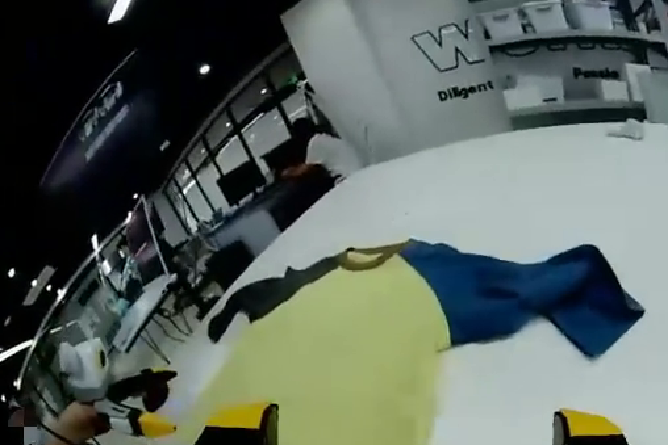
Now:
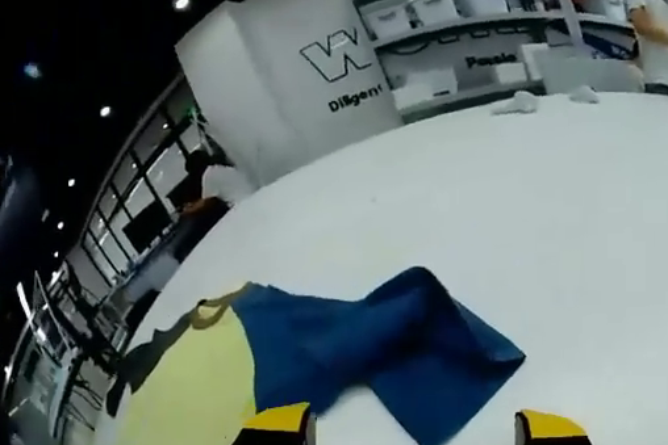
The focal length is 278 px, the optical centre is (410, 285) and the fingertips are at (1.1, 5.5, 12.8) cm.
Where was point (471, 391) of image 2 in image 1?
[610, 331]
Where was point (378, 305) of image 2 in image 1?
[557, 267]
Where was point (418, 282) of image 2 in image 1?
[588, 256]
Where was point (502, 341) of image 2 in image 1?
[631, 303]
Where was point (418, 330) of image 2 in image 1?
[583, 289]
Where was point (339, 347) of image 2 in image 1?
[529, 292]
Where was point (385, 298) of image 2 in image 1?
[563, 263]
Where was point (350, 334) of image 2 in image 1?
[535, 284]
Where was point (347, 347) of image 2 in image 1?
[535, 293]
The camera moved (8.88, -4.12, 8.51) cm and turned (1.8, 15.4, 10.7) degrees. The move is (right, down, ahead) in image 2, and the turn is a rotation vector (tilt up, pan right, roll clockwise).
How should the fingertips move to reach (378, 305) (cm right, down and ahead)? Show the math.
Same point in image 1: (557, 267)
Lens distortion: too large to triangulate
Depth: about 18.1 cm
Right of the camera = (x - centre x) * depth / focal length = (378 - 410) * 18.1 / 278 = -2.1 cm
Down from the camera = (y - centre y) * depth / focal length = (305 - 285) * 18.1 / 278 = 1.3 cm
Offset = (right, down, depth) - fingertips = (-2.1, 1.3, 18.1) - (1.1, 5.5, 12.8) = (-3.2, -4.2, 5.3) cm
Is that point where the fingertips would close? no
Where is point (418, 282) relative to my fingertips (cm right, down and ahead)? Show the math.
Same point in image 1: (588, 256)
Lens distortion: too large to triangulate
Depth: about 17.0 cm
Right of the camera = (x - centre x) * depth / focal length = (418 - 410) * 17.0 / 278 = 0.5 cm
Down from the camera = (y - centre y) * depth / focal length = (282 - 285) * 17.0 / 278 = -0.2 cm
Offset = (right, down, depth) - fingertips = (0.5, -0.2, 17.0) - (1.1, 5.5, 12.8) = (-0.6, -5.7, 4.2) cm
Is that point where the fingertips would close? no
